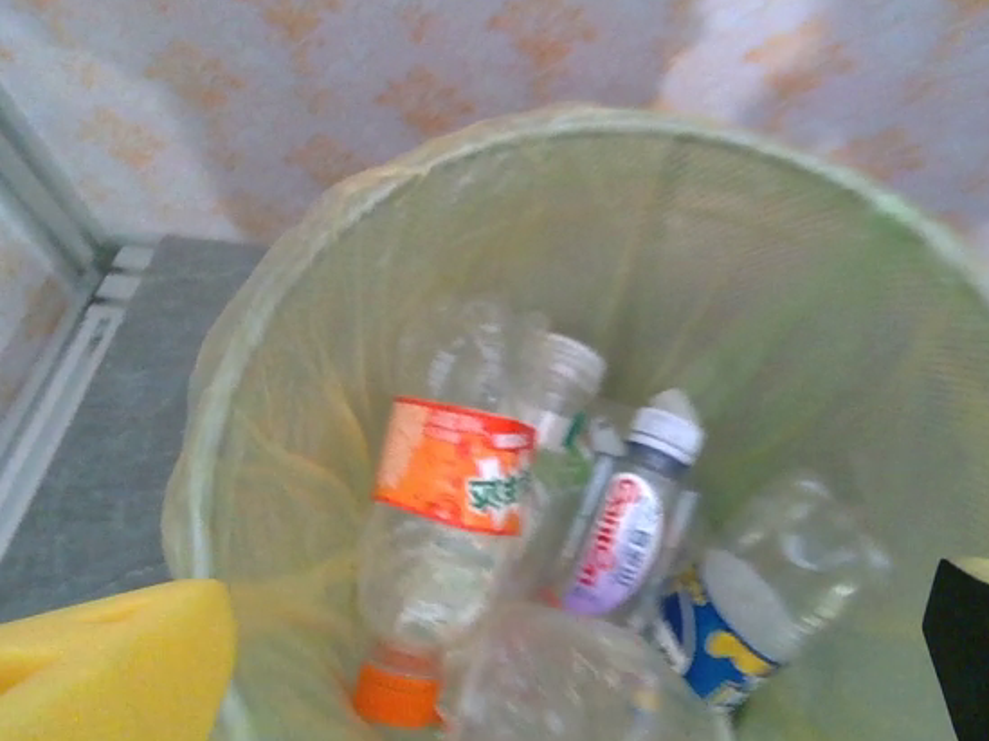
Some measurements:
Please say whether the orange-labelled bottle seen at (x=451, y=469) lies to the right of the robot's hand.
no
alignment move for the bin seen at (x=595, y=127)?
0.6 cm right, 2.6 cm up
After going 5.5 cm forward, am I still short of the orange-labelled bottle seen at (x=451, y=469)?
yes
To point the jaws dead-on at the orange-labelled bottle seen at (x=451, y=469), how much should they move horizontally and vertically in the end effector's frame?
4.4 cm left, 7.8 cm down
